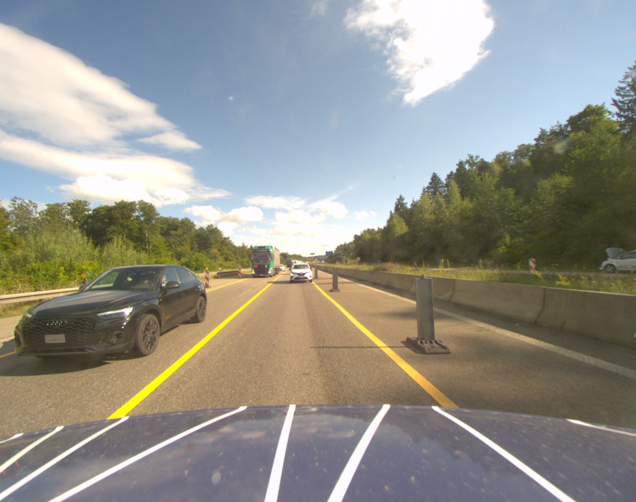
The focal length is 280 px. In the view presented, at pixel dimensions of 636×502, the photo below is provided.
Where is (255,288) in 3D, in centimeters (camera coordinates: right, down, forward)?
(-451, 265, 1905)

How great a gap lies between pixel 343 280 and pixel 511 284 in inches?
617

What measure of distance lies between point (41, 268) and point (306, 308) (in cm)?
3036

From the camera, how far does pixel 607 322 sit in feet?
17.6

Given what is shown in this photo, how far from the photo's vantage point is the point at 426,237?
61279 millimetres

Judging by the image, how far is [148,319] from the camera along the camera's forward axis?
4.79 metres

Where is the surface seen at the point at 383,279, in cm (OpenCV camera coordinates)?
(407, 186, 1819)

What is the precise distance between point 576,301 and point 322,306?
6.88 meters

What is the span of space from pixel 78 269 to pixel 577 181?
168ft

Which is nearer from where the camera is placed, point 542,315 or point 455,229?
point 542,315

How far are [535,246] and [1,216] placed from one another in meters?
74.7

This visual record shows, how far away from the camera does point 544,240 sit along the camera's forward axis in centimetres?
3341

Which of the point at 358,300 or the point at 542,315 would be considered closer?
the point at 542,315

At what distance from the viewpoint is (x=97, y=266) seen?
27154mm

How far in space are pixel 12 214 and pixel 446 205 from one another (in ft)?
257

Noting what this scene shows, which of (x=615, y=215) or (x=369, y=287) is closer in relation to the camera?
(x=369, y=287)

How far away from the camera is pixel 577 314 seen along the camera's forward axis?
587 centimetres

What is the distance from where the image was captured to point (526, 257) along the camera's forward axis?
36.1 m

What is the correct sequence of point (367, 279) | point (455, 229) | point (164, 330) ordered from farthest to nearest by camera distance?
point (455, 229) > point (367, 279) > point (164, 330)

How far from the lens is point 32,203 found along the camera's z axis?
157ft

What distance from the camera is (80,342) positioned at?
146 inches

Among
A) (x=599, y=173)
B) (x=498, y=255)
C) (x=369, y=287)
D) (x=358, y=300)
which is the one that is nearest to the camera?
(x=358, y=300)

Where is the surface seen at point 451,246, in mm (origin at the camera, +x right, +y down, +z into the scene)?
(20182, -577, 45004)
